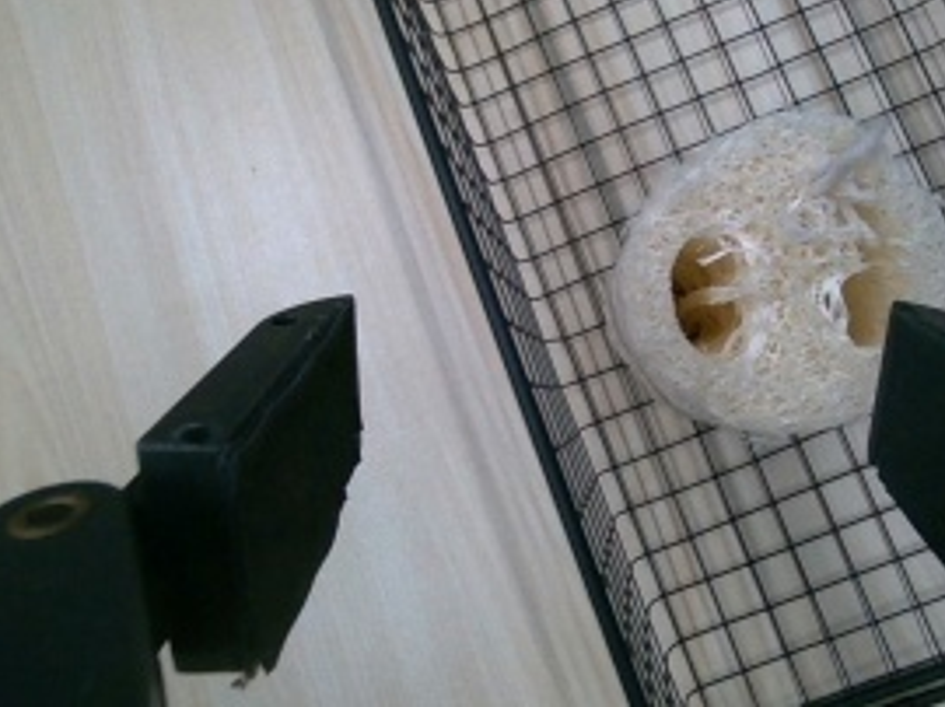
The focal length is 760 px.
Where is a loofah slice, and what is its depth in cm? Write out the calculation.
Pixel: (778, 295)
Opposite edges: (650, 386), (914, 183)
Size in pixels = √((914 - 650)² + (386 - 183)²) = 333 px
Real size ≈ 6.2 cm
Distance = focal length · real size / size in pixels = 760 · 6.2 / 333 = 14.2 cm
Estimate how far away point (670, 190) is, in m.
0.146
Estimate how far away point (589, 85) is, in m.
0.235
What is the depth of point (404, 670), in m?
0.221
